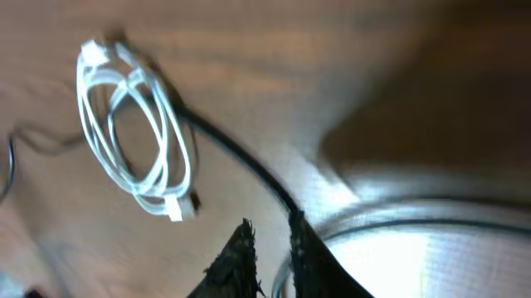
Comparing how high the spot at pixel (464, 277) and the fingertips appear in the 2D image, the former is lower.
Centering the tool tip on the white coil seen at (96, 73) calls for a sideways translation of 11 centimetres to the left.
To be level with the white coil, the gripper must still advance 11 centimetres.
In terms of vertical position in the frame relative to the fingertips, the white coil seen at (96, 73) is further up.
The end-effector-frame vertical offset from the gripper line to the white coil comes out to 4 centimetres up.
